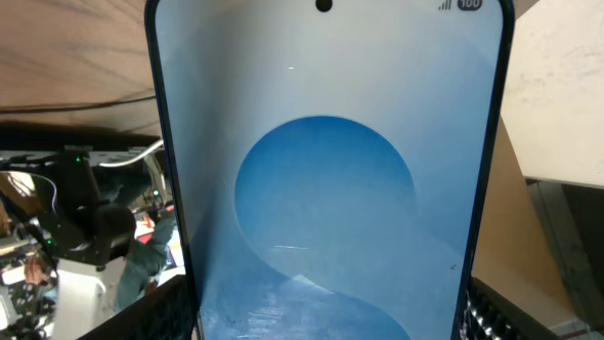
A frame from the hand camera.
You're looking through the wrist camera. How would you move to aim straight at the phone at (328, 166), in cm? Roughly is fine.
0 cm to the right, 4 cm up

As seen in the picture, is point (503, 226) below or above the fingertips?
above

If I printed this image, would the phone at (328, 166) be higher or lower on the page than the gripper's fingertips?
higher

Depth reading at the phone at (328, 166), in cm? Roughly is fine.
approx. 8 cm

